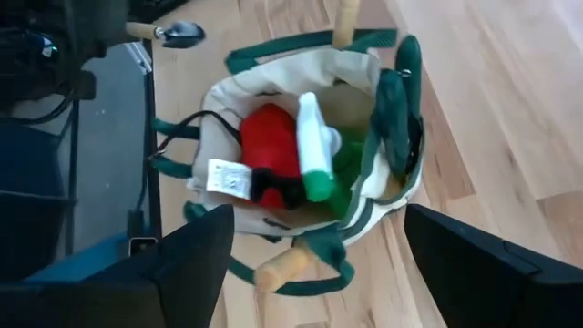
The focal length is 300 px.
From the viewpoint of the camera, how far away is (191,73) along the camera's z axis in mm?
482

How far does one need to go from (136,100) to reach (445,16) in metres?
0.544

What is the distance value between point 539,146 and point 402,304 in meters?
0.206

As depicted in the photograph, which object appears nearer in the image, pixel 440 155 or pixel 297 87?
pixel 297 87

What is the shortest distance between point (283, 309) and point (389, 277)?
0.125 meters

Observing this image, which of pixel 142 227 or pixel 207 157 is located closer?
pixel 207 157

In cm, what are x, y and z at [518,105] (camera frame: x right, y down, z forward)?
(22.7, -6.1, 29.9)

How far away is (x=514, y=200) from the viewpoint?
0.281 meters

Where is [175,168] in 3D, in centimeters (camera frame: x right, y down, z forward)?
(-9.9, 0.3, 23.8)

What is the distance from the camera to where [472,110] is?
314mm

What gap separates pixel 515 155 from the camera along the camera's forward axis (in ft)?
0.951

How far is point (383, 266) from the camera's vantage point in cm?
31.0

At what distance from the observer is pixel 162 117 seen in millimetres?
484

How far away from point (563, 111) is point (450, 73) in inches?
4.35

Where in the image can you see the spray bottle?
(312, 148)

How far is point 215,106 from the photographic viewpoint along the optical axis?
267 mm

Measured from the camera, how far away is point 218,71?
461 mm
